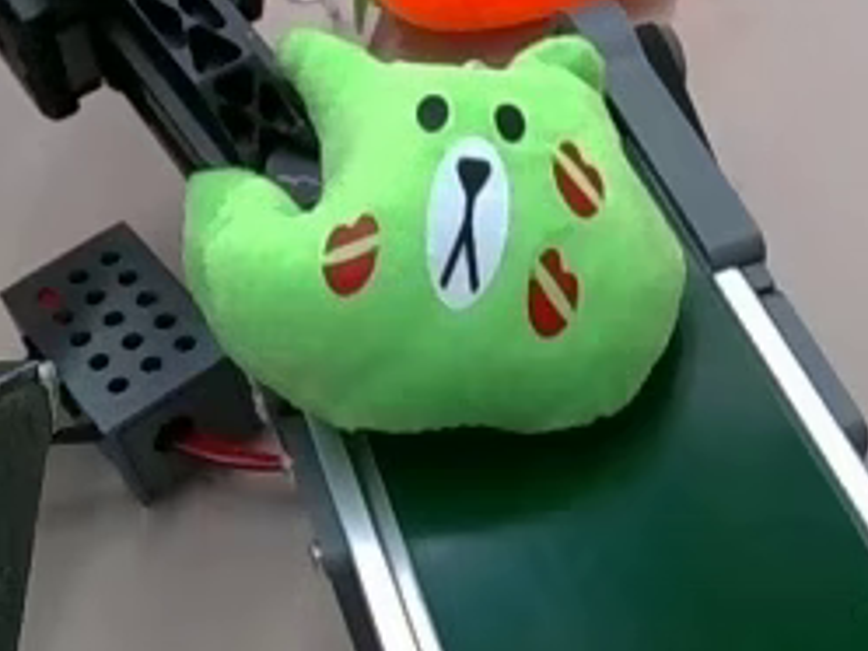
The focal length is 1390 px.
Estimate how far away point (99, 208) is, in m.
0.422
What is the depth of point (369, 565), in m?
0.262
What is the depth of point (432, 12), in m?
0.424
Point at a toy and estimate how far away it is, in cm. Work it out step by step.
Pixel: (484, 264)
Endpoints: (186, 228), (672, 241)
Size in the image = √((672 - 186)² + (241 - 228)²) = 486 px
Actual size ≈ 9.6 cm
Distance from the camera = focal length × actual size / size in the image = 1390 × 9.6 / 486 = 27.5 cm
